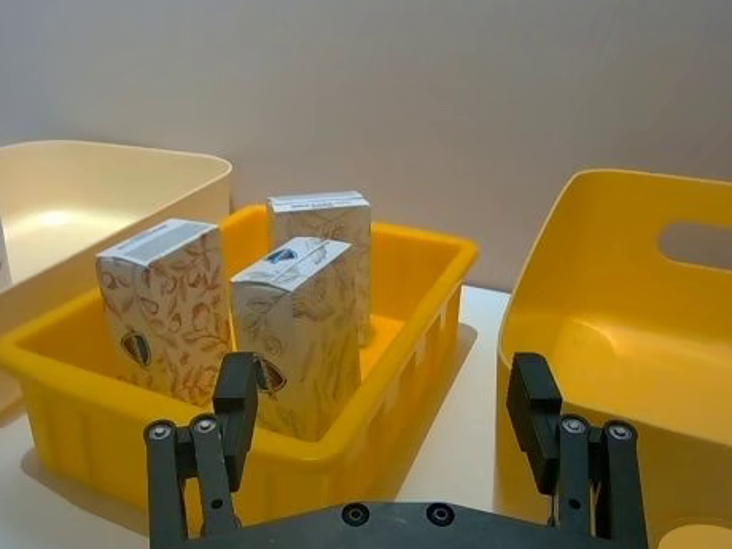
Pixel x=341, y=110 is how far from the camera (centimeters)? 51.2 centimeters.
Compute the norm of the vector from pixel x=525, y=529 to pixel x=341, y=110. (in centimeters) 43.9 centimeters.
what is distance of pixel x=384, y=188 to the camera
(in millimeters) 527 millimeters.
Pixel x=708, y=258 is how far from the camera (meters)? 0.451 meters.
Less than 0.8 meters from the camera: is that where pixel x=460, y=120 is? Yes.
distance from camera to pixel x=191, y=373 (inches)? 13.4 inches.
